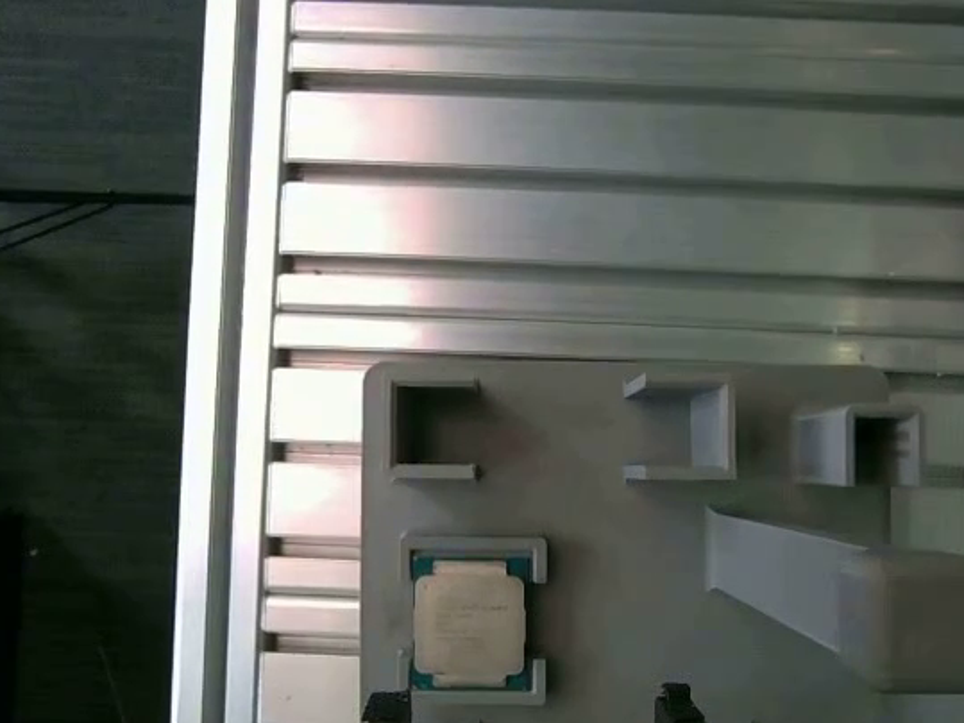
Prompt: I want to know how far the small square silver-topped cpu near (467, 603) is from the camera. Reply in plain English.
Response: The camera sees the small square silver-topped cpu near (467, 603) at a depth of 274 mm.

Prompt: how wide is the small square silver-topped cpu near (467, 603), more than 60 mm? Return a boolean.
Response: False

